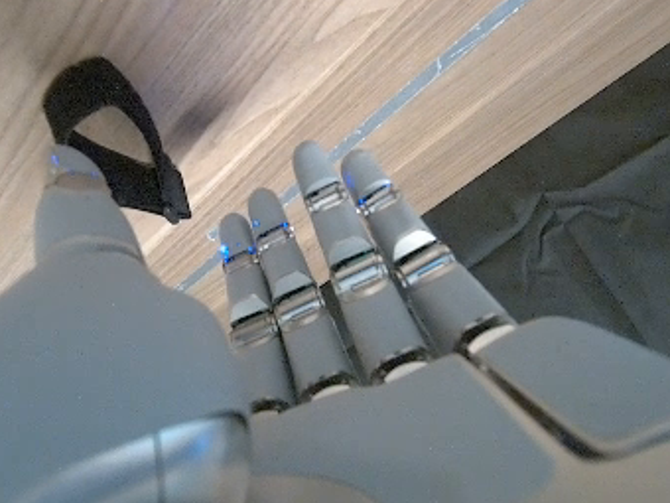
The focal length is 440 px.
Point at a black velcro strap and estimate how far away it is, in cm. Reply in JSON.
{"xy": [93, 87], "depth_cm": 16.2}
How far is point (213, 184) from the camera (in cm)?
27.9
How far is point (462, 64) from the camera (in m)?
0.288
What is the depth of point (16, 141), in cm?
18.3
